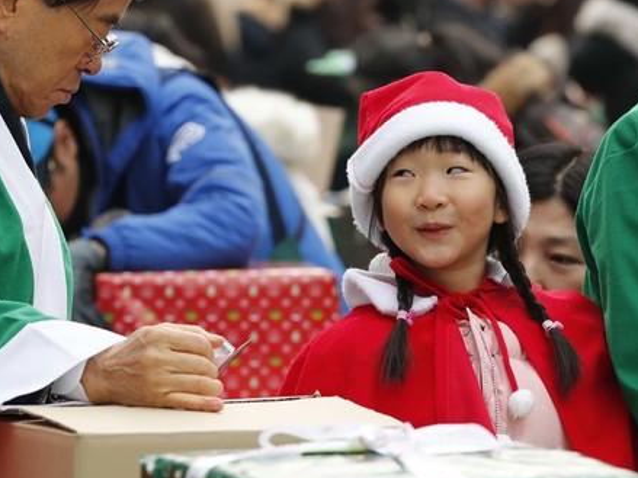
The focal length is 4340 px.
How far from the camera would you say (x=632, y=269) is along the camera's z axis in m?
6.40

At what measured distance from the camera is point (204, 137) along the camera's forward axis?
34.0 feet

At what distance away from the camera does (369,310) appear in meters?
6.70

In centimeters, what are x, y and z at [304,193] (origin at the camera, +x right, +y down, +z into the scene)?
(-4, -12, 1199)

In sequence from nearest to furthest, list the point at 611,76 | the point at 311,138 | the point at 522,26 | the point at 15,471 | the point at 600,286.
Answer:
the point at 15,471 → the point at 600,286 → the point at 311,138 → the point at 611,76 → the point at 522,26

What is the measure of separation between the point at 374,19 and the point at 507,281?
15.8m

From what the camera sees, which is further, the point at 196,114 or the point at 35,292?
the point at 196,114

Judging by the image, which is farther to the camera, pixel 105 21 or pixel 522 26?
pixel 522 26

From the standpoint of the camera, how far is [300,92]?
16801 mm

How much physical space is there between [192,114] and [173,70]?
18 cm

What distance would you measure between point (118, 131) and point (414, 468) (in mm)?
5720

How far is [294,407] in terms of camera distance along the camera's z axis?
5.71 metres

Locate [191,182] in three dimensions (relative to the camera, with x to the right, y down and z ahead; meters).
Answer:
(-0.30, -0.13, 10.29)

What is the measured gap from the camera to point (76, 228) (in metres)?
10.3

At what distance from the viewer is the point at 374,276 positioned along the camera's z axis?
672 cm

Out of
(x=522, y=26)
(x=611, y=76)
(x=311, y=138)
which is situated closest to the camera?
(x=311, y=138)

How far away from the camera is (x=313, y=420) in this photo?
5493mm

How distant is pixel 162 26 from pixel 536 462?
7788mm

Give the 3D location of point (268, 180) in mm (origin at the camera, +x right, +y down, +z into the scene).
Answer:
(-124, -142, 10646)

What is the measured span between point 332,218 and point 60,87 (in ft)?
17.1

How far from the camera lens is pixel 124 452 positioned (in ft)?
17.2

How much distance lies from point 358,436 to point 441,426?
15cm

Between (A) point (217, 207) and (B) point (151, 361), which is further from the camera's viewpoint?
(A) point (217, 207)
